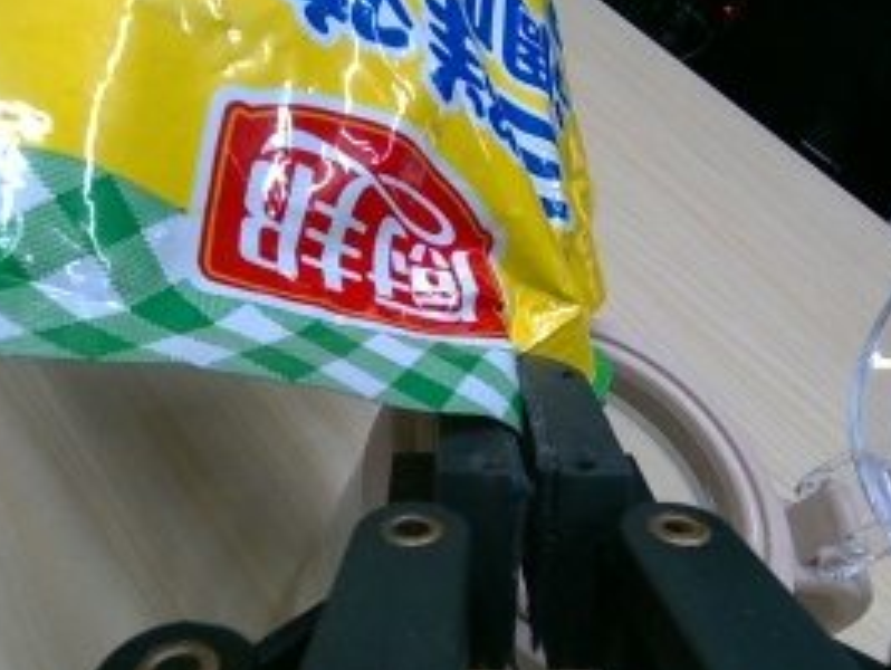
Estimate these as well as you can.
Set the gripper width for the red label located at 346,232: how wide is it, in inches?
0.9 inches
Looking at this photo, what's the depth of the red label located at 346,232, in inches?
3.3 inches
